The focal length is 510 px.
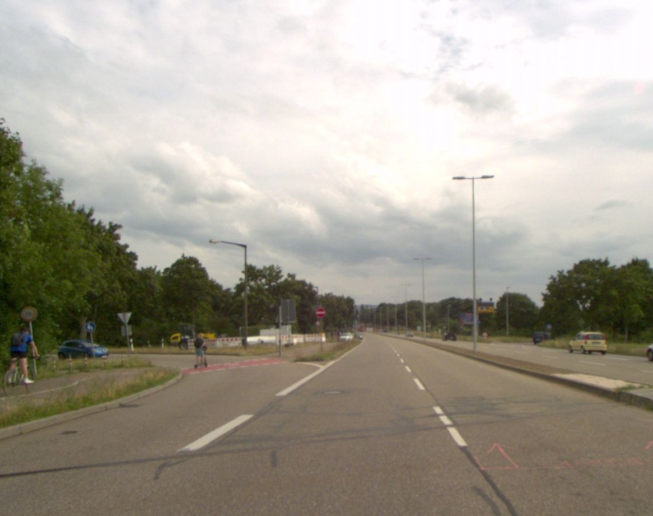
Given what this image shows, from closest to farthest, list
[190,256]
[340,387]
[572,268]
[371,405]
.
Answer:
[371,405]
[340,387]
[190,256]
[572,268]

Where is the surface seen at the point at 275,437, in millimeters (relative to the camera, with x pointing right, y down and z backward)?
(-810, 2910, -7975)

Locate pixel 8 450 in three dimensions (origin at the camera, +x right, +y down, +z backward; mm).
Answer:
(-4880, 2995, -7847)

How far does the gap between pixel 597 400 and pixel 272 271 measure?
67.0 m

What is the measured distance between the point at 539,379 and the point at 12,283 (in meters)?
16.7

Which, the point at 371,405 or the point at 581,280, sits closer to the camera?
the point at 371,405

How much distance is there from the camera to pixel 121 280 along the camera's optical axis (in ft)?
184

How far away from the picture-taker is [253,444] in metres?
7.50

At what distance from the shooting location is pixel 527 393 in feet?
33.9

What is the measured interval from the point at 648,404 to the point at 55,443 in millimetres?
9956

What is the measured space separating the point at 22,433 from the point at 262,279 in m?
65.4

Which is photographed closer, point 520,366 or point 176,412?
point 176,412

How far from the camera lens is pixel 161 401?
1349 centimetres

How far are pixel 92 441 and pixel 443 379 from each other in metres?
9.12

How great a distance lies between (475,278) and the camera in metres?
29.1

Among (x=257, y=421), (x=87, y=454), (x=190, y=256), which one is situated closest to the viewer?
(x=87, y=454)

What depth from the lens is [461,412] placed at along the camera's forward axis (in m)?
8.56

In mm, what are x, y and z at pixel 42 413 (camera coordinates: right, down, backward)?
(-5524, 3081, -9994)

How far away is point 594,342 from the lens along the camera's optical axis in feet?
105

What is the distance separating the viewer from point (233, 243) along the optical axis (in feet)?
122

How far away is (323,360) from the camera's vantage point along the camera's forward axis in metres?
27.2

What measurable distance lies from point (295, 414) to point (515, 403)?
4.38 m

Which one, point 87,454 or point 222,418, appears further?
point 222,418
